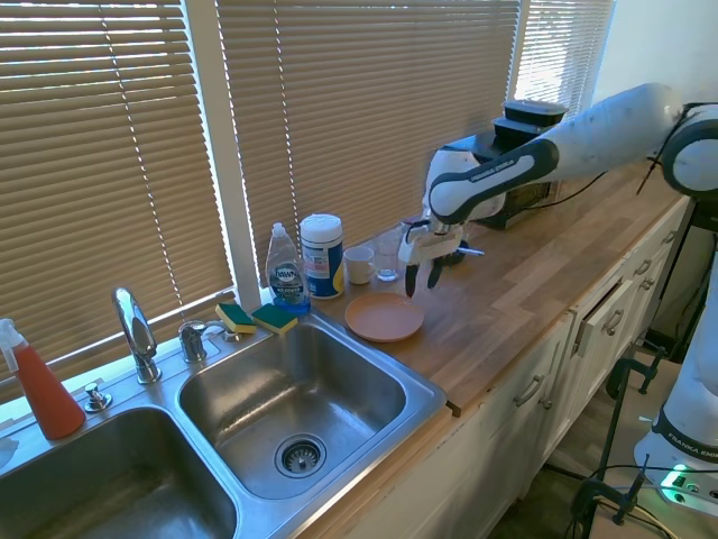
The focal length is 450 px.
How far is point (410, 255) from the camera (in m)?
0.98
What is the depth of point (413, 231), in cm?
97.1
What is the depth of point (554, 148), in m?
0.73
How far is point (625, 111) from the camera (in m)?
0.67
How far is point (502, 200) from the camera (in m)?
0.91
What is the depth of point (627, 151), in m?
0.69
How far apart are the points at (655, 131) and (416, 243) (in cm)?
46.3
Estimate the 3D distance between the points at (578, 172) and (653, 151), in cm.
10.6
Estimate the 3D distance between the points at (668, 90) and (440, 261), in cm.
56.4
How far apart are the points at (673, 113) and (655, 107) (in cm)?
2.5
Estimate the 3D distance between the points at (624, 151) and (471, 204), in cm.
24.9
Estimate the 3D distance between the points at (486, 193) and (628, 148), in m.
0.22
